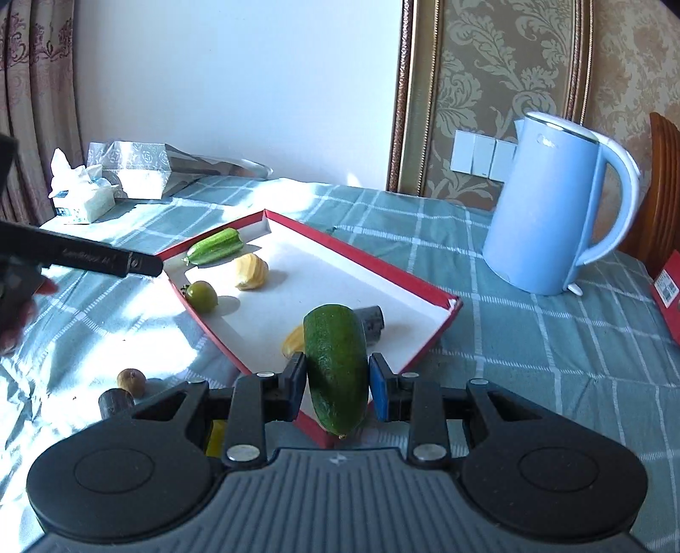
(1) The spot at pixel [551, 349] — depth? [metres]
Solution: 0.295 meters
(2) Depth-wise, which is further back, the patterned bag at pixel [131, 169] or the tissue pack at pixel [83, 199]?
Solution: The patterned bag
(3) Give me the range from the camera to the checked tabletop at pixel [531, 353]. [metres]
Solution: 0.292 meters
